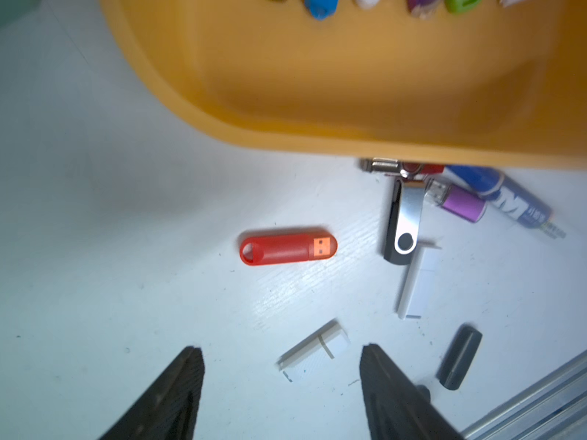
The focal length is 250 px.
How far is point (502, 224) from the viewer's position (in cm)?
19.4

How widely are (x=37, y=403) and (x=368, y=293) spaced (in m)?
0.24

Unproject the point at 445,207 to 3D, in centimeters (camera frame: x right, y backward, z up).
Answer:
(10.6, -17.7, 0.8)

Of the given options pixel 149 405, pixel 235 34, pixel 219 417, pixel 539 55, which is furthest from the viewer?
pixel 219 417

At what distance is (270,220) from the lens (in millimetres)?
161

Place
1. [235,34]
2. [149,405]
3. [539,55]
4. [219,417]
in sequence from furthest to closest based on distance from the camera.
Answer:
[219,417], [539,55], [235,34], [149,405]

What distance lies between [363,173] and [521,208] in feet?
0.37

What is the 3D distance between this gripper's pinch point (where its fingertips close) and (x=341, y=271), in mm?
93

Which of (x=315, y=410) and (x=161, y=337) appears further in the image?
(x=315, y=410)

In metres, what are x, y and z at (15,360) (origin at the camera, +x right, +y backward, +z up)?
(-0.178, -0.153, -0.085)

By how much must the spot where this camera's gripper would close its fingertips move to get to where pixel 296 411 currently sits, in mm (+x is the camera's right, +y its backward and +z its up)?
(5, -107, -97)

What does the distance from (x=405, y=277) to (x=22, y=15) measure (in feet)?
0.87

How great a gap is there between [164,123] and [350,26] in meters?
0.12

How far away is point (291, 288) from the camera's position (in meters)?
0.18

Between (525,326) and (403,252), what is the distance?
0.510 feet

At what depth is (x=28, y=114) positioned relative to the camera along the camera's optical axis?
4.89 inches

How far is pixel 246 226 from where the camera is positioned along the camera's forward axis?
0.16 m

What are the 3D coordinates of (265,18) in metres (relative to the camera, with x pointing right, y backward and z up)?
(-0.015, -0.131, 0.101)

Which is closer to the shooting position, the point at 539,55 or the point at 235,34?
the point at 235,34

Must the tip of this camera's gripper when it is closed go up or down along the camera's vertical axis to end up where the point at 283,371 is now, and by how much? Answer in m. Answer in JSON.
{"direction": "down", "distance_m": 0.056}

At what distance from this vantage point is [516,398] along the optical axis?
9.70 inches

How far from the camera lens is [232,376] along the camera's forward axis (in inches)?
7.24

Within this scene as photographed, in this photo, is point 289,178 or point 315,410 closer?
point 289,178

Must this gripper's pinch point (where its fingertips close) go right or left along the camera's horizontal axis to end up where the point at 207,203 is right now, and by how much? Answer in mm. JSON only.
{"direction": "left", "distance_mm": 50}

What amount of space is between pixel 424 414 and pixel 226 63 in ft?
0.52

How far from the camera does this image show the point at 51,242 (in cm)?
14.1

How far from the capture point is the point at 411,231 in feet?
0.56
